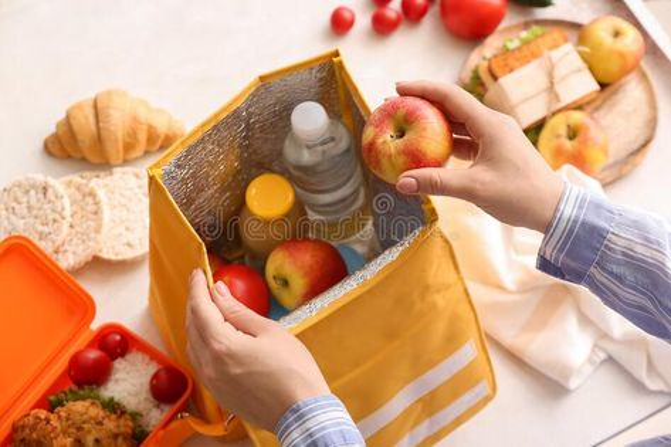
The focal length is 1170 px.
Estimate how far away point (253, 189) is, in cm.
102.1
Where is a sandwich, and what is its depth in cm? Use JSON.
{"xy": [534, 77], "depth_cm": 122.9}
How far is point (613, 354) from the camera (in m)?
1.131
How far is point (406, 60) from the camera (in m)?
1.298
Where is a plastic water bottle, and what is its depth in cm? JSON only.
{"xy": [324, 165], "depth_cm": 100.9}
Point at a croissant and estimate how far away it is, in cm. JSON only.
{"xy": [112, 129], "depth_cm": 119.1}
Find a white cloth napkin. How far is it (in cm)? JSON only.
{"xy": [544, 302], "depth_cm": 114.6}
